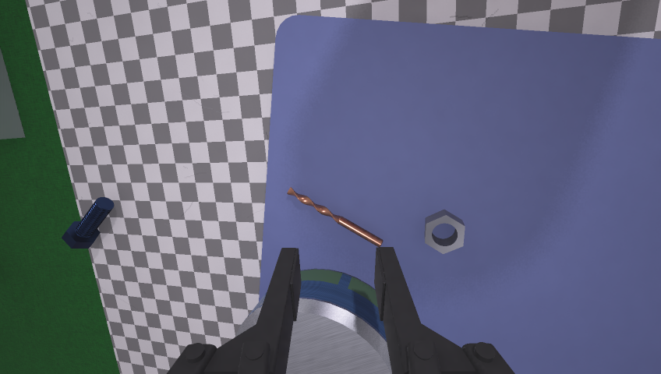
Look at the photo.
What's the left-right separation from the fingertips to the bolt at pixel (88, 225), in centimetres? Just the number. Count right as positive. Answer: -14.9
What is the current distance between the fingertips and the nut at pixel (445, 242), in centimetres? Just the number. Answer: 5.3
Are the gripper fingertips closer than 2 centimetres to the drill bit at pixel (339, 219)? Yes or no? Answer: no
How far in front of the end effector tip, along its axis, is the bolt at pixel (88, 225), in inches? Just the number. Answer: 2.3
